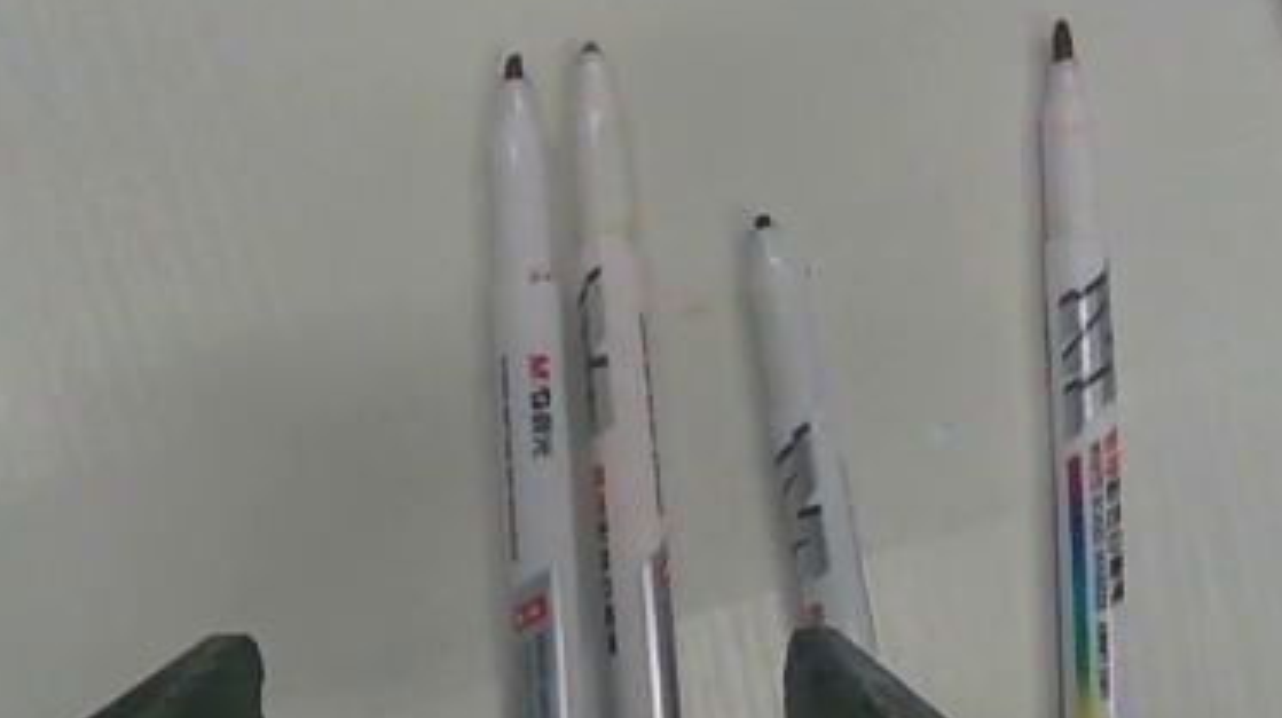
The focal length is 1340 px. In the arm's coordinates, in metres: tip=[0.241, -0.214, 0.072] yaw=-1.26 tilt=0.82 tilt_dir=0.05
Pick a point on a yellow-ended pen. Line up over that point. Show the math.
Yellow-ended pen: pixel (623, 492)
Spot straight below the gripper: (440, 582)
Gap right in the picture ≈ 0.027 m
Gap up in the picture ≈ 0.013 m
Picture right, in the arm's axes = (cos(yaw), sin(yaw)) = (cos(-1.26), sin(-1.26)) = (0.306, -0.952)
Picture up, in the arm's axes = (-sin(yaw), cos(yaw)) = (0.952, 0.306)
Move = gap right · picture right + gap up · picture up = 0.027 · (0.306, -0.952) + 0.013 · (0.952, 0.306) = (0.021, -0.022) m
Target = tip + move = (0.241, -0.214) + (0.021, -0.022) = (0.262, -0.236) m
Distance to move = √(0.021² + (-0.022)²) = 0.030 m
Lined up to begin with (within 0.02 m)? 0.030 ≥ 0.02, so no
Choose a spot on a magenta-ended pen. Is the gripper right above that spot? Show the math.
Magenta-ended pen: pixel (534, 527)
Spot straight below the gripper: (440, 582)
Gap right in the picture ≈ 0.014 m
Gap up in the picture ≈ 0.008 m
Picture right, in the arm's axes = (cos(yaw), sin(yaw)) = (cos(-1.26), sin(-1.26)) = (0.306, -0.952)
Picture up, in the arm's axes = (-sin(yaw), cos(yaw)) = (0.952, 0.306)
Move = gap right · picture right + gap up · picture up = 0.014 · (0.306, -0.952) + 0.008 · (0.952, 0.306) = (0.012, -0.011) m
Target = tip + move = (0.241, -0.214) + (0.012, -0.011) = (0.253, -0.225) m
Distance to move = √(0.012² + (-0.011)²) = 0.016 m
Lined up (within 0.02 m)? 0.016 < 0.02, so yes
